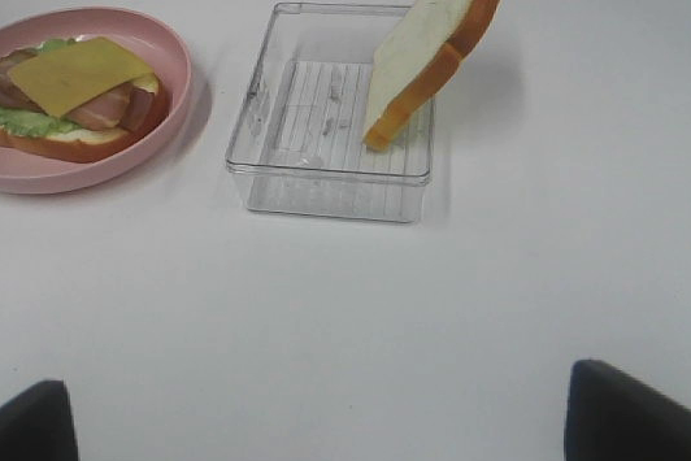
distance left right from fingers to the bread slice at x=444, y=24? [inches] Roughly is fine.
4 in to the right

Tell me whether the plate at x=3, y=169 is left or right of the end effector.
left

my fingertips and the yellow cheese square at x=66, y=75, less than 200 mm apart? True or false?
false

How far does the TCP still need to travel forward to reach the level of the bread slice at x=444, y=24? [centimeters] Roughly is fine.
approximately 33 cm

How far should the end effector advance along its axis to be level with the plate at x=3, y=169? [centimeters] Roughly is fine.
approximately 37 cm

